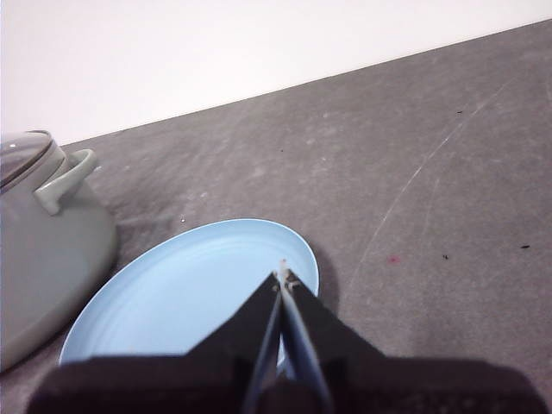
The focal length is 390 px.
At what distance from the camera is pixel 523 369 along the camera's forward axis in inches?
8.10

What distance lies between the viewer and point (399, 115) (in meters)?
0.506

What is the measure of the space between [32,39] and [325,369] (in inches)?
37.94

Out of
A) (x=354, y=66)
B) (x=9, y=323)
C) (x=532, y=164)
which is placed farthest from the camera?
(x=354, y=66)

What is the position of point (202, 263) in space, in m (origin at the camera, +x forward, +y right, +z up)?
(0.358, -0.074, -0.053)

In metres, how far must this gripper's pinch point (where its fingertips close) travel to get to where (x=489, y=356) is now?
0.153

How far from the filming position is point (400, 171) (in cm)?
39.6

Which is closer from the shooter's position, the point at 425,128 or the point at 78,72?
the point at 425,128

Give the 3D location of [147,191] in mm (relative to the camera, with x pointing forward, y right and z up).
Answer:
(549, -192, 20)

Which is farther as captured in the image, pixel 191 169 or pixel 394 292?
pixel 191 169

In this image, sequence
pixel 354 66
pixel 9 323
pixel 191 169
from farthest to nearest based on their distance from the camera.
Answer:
pixel 354 66
pixel 191 169
pixel 9 323

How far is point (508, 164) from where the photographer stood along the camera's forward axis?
0.351 meters

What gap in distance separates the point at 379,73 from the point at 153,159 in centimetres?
40.7

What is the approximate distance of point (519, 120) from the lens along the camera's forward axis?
1.329ft

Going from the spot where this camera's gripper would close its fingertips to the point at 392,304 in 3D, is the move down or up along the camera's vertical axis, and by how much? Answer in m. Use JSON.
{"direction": "down", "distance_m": 0.042}

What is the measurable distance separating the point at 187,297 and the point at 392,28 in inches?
23.14

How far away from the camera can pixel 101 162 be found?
28.44 inches

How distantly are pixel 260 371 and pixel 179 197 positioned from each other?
0.440 metres

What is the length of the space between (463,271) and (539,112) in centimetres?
24.3

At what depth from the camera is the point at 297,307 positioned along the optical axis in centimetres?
10.0

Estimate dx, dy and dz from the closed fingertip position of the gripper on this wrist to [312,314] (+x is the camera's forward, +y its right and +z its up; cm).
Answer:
(-3.7, 0.7, -0.1)

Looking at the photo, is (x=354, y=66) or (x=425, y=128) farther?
(x=354, y=66)

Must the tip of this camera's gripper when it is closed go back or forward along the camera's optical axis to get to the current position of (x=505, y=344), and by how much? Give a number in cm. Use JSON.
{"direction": "forward", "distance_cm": 8.6}

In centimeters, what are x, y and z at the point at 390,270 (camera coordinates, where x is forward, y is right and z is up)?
(29.1, 8.0, -4.8)

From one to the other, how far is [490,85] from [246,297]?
41.1cm

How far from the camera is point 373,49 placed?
2.315 ft

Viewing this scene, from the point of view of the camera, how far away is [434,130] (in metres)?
0.443
